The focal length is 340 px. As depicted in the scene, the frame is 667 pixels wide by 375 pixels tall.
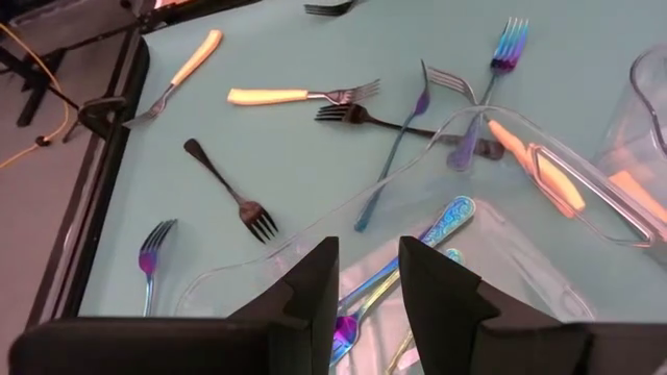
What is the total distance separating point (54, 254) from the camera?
1.241 feet

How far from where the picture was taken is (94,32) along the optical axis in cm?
256.8

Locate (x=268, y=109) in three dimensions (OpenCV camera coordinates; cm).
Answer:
(-8.5, -10.2, 42.2)

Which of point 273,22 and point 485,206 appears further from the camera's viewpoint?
point 273,22

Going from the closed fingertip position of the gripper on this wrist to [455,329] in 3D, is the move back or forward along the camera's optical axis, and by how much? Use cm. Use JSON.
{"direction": "back", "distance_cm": 4.4}

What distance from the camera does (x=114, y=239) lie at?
0.39m

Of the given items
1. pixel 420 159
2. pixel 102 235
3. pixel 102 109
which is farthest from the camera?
pixel 102 109

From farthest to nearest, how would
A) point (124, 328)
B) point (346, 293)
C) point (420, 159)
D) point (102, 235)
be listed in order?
point (102, 235)
point (420, 159)
point (346, 293)
point (124, 328)

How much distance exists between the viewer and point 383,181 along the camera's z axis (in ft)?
1.08

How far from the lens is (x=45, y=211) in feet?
5.75

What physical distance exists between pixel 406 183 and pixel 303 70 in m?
0.22

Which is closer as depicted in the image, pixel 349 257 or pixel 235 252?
pixel 349 257

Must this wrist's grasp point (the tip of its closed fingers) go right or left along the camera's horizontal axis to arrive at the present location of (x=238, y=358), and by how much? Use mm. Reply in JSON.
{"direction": "left", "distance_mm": 21}

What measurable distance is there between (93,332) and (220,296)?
1.007 feet

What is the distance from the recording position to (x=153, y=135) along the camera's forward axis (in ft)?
1.49

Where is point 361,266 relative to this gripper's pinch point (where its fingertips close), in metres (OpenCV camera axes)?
(0.011, 0.047, 0.187)

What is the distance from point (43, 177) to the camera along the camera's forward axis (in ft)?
6.21

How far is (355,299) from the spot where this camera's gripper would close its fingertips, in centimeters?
18.8

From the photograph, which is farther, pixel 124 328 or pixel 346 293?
pixel 346 293

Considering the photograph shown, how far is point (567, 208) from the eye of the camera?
0.893 feet

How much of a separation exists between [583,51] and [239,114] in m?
0.39

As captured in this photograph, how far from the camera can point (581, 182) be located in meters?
0.28

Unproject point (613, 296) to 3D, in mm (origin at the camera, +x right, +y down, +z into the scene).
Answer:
(196, 75, 237)

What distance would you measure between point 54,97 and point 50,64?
18.99 inches

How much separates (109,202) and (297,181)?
0.817 feet

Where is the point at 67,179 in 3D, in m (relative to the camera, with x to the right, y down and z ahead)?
(-1.475, -0.064, 1.829)

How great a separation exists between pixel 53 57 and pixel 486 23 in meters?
3.29
